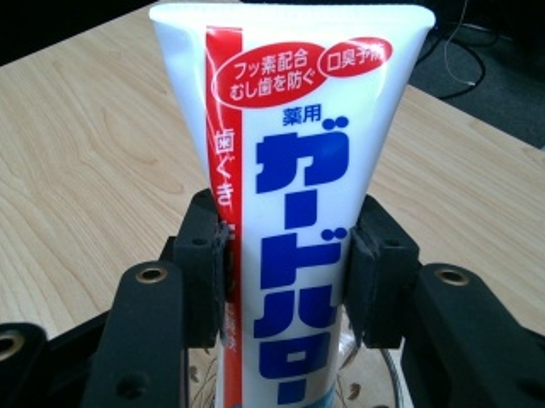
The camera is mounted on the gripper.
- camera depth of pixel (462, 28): 164 cm
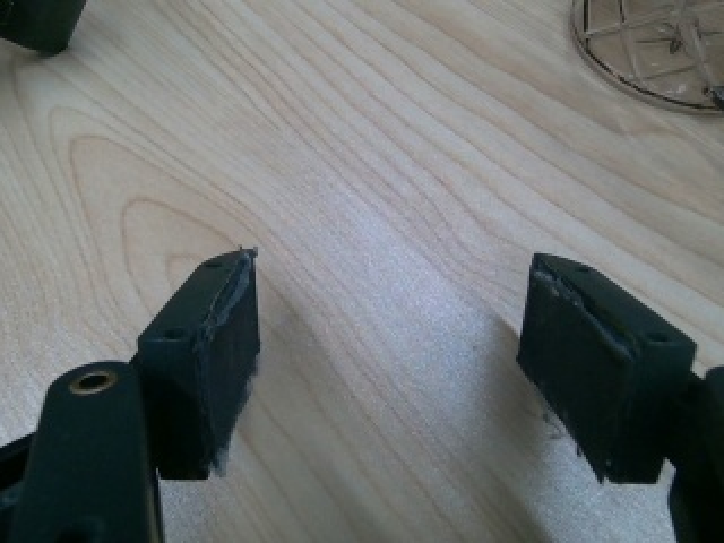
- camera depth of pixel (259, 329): 11 cm
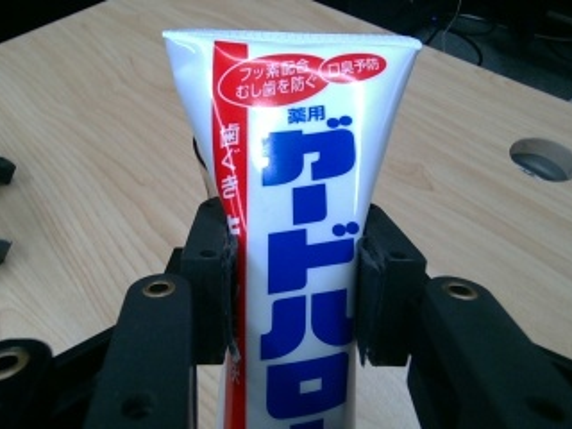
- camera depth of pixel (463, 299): 7 cm
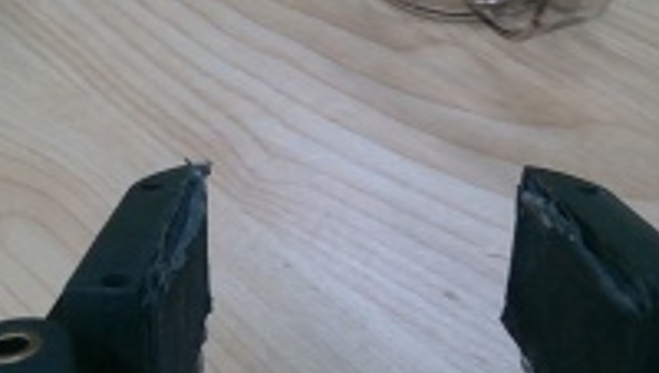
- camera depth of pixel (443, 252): 18 cm
